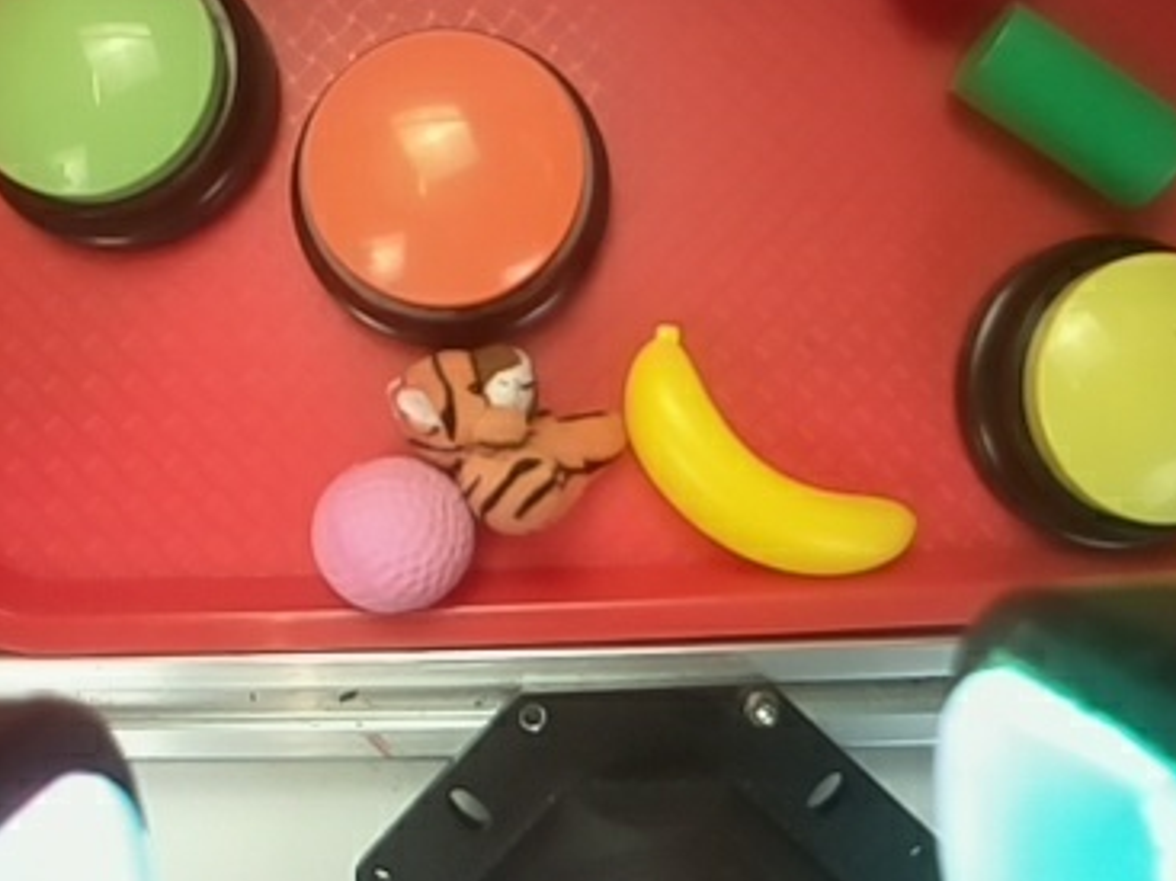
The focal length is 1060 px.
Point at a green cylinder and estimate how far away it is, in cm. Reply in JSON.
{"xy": [1033, 78], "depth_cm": 28.0}
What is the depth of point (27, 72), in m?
0.279
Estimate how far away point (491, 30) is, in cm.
30.4
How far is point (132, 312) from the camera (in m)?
0.301
